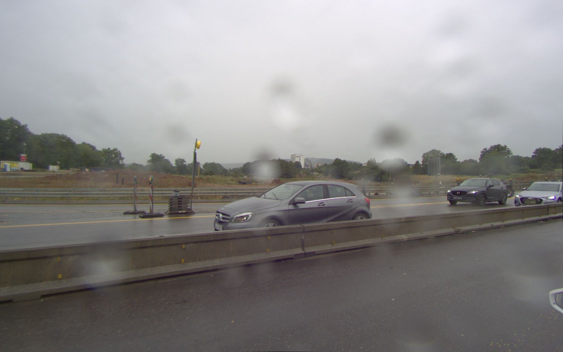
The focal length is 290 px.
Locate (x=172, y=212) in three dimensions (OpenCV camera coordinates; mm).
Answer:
(-4456, 1340, 11593)

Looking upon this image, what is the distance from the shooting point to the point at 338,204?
7.11 metres

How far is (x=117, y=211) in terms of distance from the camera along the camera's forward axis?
11.7 m

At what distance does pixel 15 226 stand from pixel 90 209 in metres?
4.25

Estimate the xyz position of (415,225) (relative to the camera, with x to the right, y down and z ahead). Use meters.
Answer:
(3.43, 1.17, 7.48)

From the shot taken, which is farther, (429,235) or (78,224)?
(78,224)

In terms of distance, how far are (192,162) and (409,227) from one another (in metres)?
8.81

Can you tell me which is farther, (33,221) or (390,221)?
(33,221)

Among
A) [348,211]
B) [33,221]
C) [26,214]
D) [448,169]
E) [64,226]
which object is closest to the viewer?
[348,211]

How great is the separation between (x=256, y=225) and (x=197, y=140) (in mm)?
7176

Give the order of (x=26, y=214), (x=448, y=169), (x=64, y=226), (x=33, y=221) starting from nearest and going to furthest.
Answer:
1. (x=64, y=226)
2. (x=33, y=221)
3. (x=26, y=214)
4. (x=448, y=169)

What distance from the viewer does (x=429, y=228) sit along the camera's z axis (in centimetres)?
762

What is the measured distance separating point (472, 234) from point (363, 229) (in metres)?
3.82

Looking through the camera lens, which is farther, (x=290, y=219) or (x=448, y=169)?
(x=448, y=169)

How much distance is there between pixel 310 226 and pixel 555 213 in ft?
41.2

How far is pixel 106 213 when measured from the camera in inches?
419

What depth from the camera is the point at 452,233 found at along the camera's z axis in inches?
317

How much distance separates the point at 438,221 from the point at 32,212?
13856mm

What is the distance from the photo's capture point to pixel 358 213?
7.45 meters

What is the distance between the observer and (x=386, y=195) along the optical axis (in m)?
23.4

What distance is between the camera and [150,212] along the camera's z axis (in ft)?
35.3

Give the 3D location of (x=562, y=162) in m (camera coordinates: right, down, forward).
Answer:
(11.18, -0.58, 11.56)

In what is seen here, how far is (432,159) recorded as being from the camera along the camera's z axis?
28.5 meters
